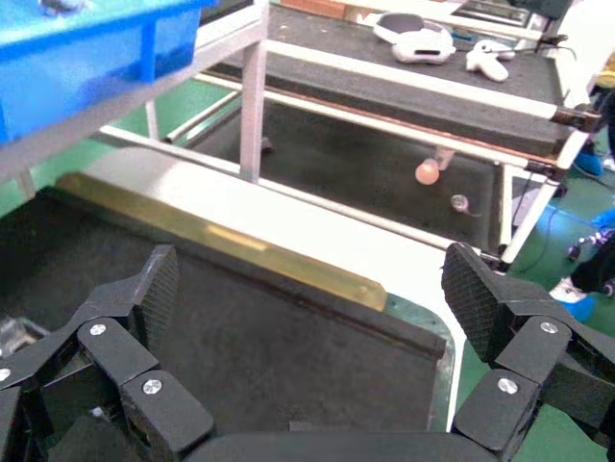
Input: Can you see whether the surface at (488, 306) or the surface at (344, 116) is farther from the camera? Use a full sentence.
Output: Given the surface at (488, 306) and the surface at (344, 116), the farther one from the lens is the surface at (344, 116).
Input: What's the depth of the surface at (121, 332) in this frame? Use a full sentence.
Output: Measured from the camera, the surface at (121, 332) is 10.0 centimeters away.
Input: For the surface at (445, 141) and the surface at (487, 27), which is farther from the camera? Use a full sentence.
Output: Measured from the camera, the farther of the surface at (445, 141) and the surface at (487, 27) is the surface at (487, 27).
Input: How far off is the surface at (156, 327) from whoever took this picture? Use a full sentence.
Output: From the lens, the surface at (156, 327) is about 12.6 centimeters away.
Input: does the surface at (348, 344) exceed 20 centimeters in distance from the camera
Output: yes
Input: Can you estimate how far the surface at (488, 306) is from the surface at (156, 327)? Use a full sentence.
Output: The surface at (488, 306) lies at a distance from the surface at (156, 327) of about 10.0 centimeters.
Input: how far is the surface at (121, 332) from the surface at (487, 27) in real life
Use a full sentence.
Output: The surface at (487, 27) and the surface at (121, 332) are 155.0 centimeters apart.
